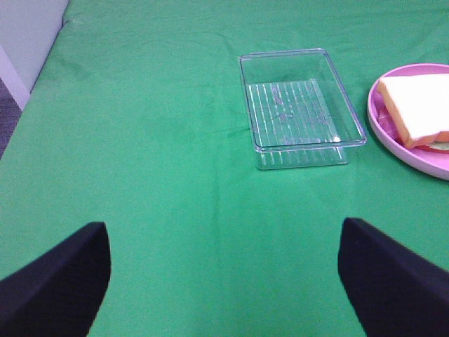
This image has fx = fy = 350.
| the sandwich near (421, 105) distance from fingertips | 16.9 inches. |
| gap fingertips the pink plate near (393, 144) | 15.0 inches. |
